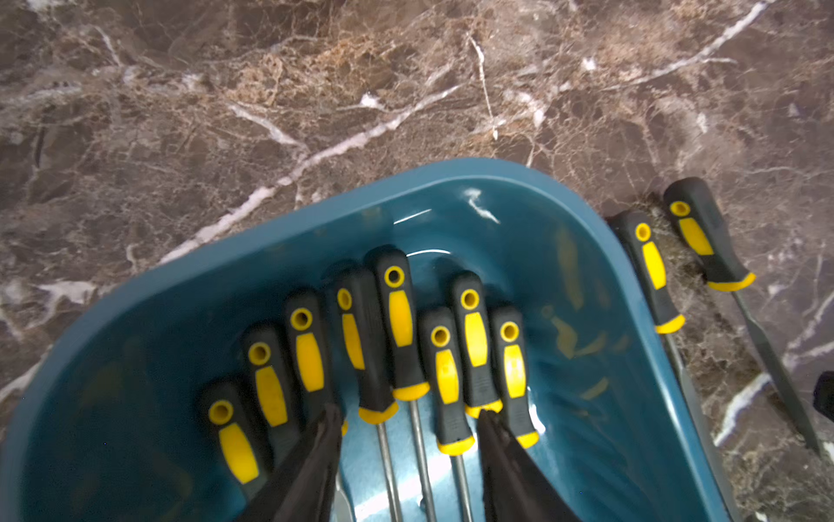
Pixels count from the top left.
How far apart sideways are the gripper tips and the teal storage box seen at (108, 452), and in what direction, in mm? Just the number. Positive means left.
84

